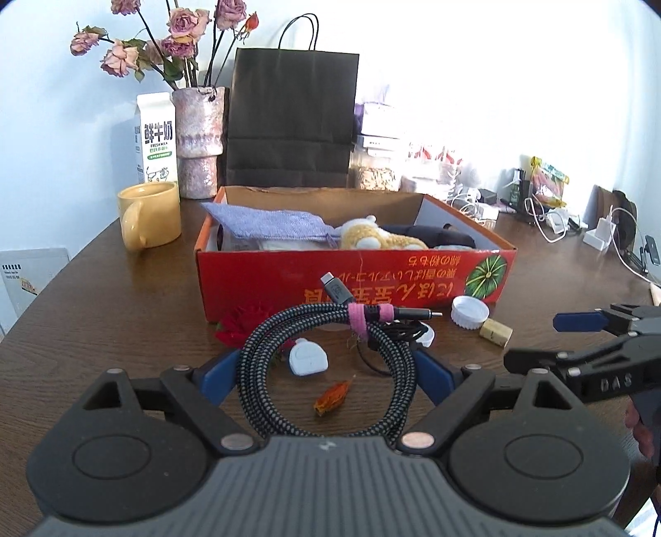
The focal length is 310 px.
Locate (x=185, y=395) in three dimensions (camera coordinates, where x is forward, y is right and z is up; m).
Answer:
(0.075, -0.040, -0.033)

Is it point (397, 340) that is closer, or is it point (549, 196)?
point (397, 340)

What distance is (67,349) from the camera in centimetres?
19.9

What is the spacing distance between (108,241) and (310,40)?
59.6 centimetres

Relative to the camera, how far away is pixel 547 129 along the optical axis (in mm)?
732

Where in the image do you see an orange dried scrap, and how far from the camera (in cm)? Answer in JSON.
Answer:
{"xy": [333, 397], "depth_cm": 19.3}

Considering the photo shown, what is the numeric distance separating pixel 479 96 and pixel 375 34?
1.096ft

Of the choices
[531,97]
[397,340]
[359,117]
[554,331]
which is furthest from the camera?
[531,97]

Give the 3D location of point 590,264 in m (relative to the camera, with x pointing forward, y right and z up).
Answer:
(0.503, 0.587, 0.024)

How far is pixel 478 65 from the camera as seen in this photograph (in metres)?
0.623

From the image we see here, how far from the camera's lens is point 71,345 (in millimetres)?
204

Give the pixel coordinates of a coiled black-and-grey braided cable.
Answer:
[265,351]

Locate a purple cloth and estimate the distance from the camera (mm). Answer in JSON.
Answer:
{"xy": [269, 223], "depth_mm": 300}

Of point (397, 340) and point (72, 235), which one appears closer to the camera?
point (397, 340)

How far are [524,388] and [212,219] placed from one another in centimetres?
29.5

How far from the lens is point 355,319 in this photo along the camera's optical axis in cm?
15.7

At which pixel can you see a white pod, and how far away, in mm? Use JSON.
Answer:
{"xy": [308, 357], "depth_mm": 220}

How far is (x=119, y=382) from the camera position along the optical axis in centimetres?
7.5

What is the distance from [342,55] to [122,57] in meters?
0.417

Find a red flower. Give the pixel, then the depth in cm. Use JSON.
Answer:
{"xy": [240, 326], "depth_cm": 21.9}

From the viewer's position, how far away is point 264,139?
56.7 centimetres

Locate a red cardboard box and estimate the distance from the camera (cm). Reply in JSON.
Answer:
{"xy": [289, 273], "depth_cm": 24.7}

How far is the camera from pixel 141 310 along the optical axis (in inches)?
10.41
